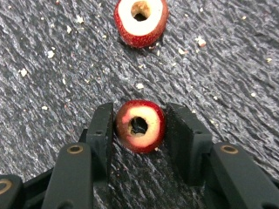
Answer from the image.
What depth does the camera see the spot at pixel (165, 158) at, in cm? Around 11.3 centimetres.
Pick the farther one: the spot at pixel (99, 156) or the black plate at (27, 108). The black plate at (27, 108).
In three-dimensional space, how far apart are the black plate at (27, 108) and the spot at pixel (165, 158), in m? Around 0.092 metres.
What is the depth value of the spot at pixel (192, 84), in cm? Around 11.5 centimetres.
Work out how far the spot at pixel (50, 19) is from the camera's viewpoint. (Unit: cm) Around 11.9 centimetres.
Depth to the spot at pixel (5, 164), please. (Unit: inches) Around 4.4 inches.
